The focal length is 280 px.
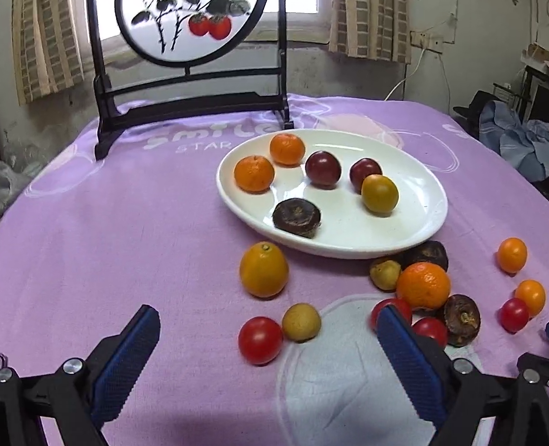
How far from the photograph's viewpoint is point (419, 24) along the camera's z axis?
88.1 cm

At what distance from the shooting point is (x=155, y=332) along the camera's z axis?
10.2 cm

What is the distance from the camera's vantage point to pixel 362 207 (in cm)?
29.1

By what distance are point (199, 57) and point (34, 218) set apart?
1.200ft

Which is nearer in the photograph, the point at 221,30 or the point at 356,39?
the point at 221,30

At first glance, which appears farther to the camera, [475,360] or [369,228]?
[369,228]

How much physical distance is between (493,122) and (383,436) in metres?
1.27

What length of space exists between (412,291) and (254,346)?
11.7 centimetres

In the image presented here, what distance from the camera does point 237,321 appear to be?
19.3cm

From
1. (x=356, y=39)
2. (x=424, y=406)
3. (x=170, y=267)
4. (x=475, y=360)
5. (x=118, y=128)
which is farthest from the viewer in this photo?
(x=356, y=39)

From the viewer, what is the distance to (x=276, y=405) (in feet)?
0.47

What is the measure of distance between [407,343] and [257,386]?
11.1 cm

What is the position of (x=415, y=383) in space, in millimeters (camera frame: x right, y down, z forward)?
(47, 53, 72)

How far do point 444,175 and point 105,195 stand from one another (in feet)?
1.57

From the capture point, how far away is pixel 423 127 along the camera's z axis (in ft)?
1.62

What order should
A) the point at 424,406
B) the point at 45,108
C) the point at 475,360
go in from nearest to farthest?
the point at 424,406 < the point at 475,360 < the point at 45,108

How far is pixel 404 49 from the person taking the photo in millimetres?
832

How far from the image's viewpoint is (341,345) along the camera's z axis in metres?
0.18

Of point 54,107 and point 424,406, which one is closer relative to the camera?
point 424,406

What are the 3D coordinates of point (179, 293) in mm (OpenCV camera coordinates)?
(-76, 57, 210)

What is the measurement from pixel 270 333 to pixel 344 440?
3.33 inches

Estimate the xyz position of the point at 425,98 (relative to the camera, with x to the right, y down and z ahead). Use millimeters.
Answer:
(725, -600, 1104)

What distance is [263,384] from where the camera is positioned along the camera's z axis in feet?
0.51
